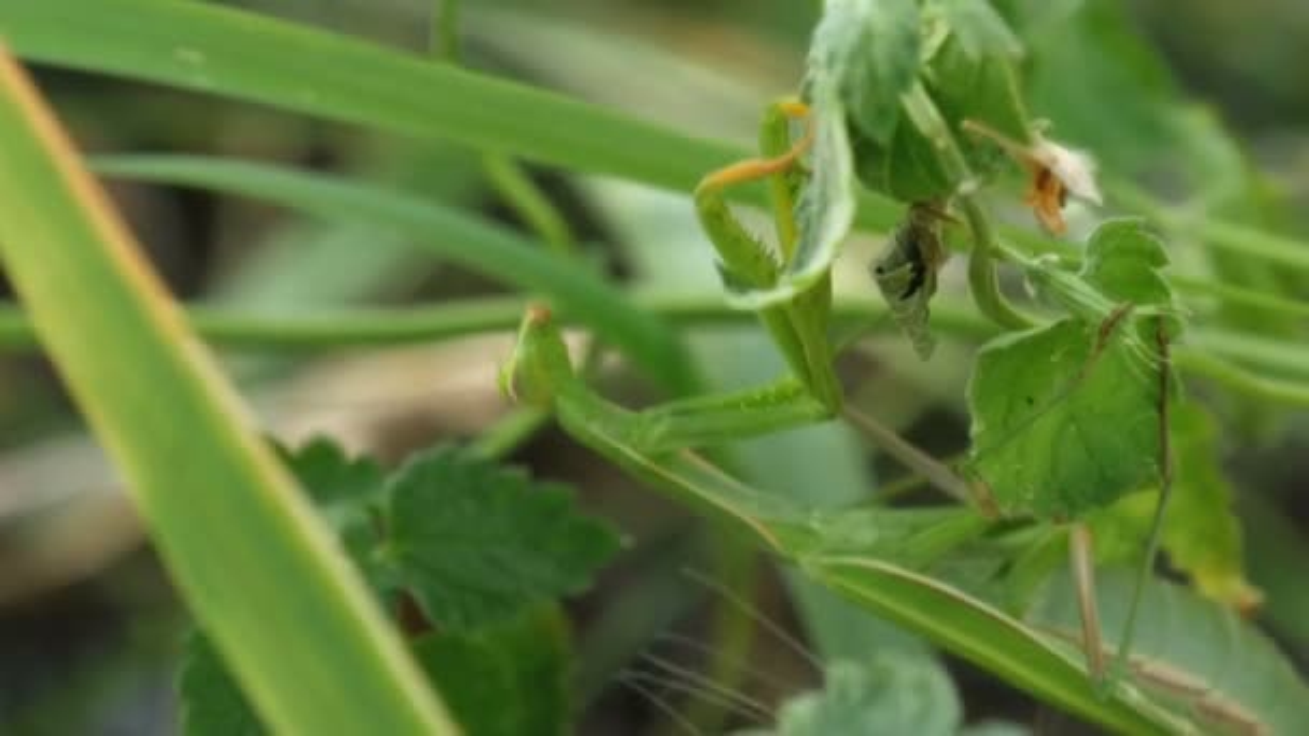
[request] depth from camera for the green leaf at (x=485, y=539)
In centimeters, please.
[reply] 22.7 centimeters
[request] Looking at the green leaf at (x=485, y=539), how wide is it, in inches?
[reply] 0.5 inches
